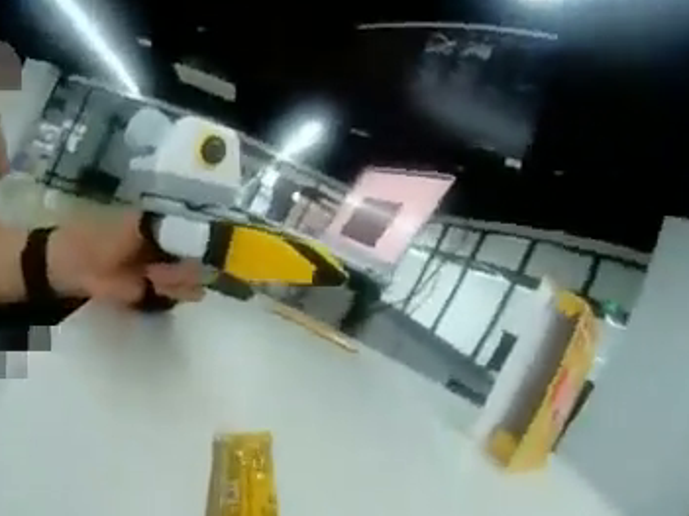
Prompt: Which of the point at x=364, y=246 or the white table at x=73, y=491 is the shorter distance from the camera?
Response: the white table at x=73, y=491

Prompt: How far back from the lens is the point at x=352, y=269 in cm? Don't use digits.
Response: seventy-three centimetres

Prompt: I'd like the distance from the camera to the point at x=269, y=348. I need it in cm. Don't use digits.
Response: thirty-nine centimetres

